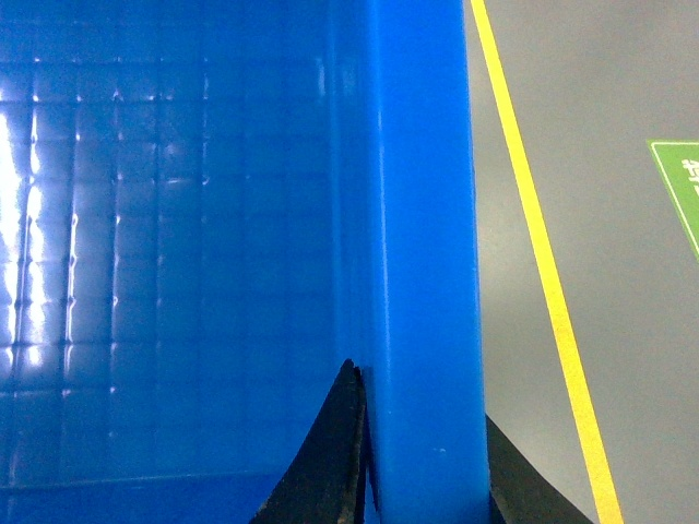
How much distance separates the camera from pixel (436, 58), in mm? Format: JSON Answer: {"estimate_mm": 72}
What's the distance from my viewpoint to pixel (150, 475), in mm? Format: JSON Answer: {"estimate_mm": 216}
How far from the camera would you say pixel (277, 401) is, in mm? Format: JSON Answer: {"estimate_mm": 219}
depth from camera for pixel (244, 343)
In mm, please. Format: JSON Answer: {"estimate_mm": 217}
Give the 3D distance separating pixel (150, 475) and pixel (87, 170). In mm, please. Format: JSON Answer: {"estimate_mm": 159}
